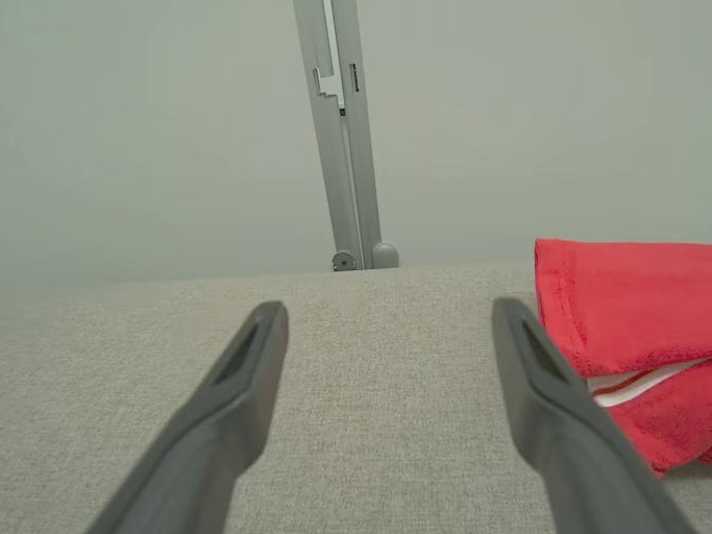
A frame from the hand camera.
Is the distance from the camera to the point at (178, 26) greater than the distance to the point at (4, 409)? Yes.
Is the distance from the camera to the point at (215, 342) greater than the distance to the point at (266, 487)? Yes.
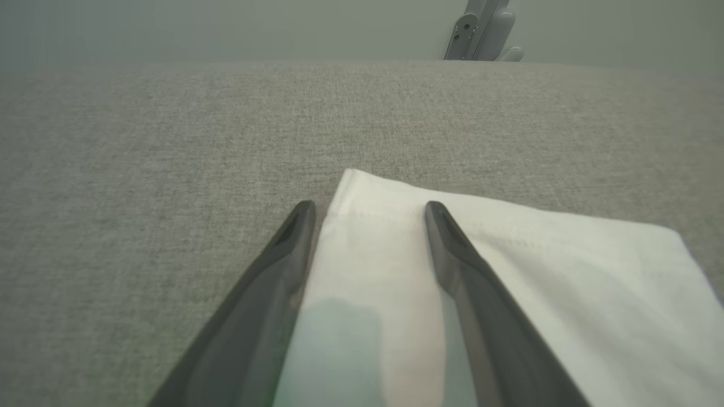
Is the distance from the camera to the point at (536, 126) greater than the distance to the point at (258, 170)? Yes.
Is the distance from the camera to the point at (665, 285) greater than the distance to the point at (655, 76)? No.
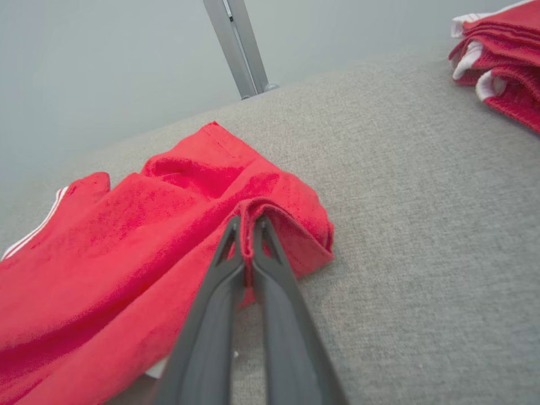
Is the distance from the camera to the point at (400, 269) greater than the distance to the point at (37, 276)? No.
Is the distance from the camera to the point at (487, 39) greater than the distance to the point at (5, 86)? No.
